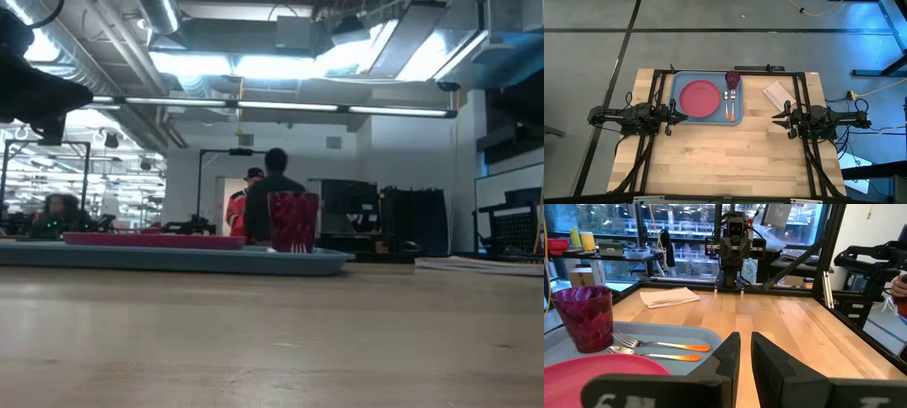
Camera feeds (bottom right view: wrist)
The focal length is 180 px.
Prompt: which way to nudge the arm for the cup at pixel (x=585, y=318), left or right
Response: left

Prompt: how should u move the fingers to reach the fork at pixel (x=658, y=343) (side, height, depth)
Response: left: 16.1cm, then down: 15.4cm, then forward: 25.0cm

